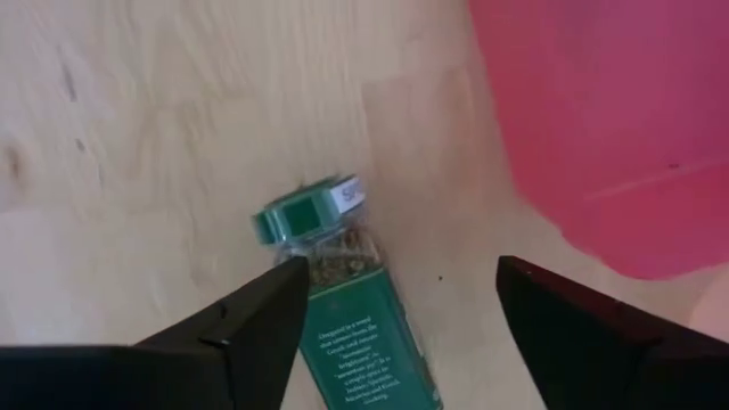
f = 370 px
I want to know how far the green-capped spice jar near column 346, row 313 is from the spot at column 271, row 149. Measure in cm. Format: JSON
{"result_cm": 8.2}
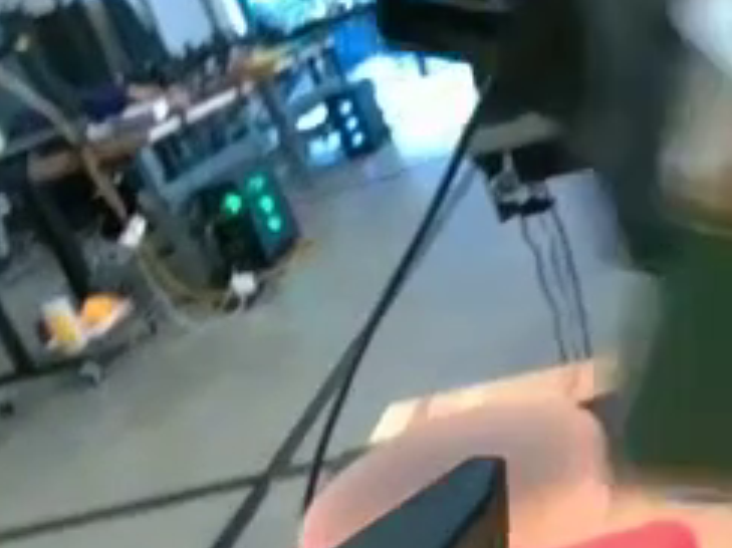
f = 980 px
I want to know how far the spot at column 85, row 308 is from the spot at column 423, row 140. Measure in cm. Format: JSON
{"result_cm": 205.4}
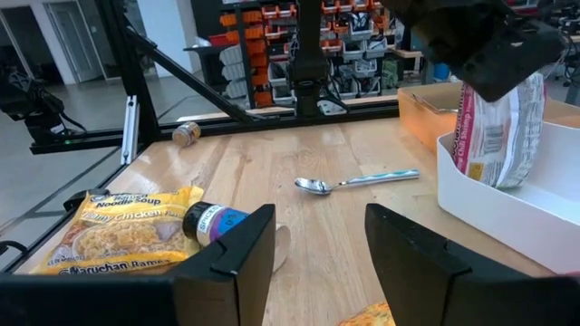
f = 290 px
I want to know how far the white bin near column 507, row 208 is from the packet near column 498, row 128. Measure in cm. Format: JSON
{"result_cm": 9.0}
